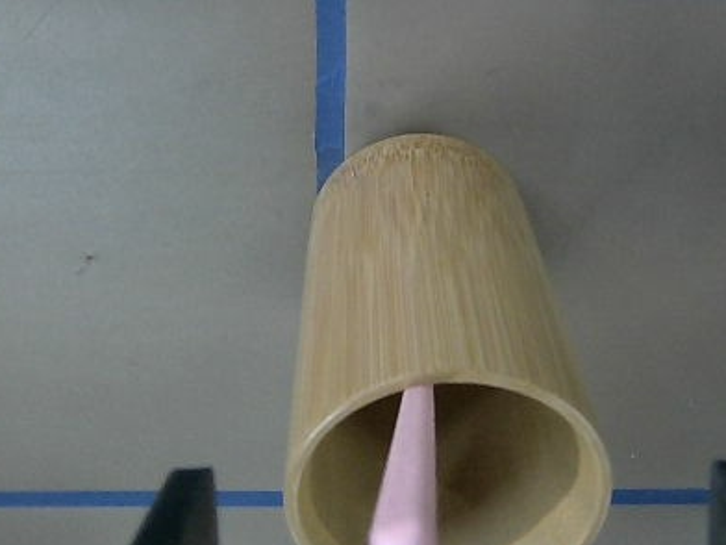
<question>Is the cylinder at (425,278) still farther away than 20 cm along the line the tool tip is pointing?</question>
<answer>Nope</answer>
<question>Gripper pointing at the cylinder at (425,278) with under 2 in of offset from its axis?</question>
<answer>Yep</answer>
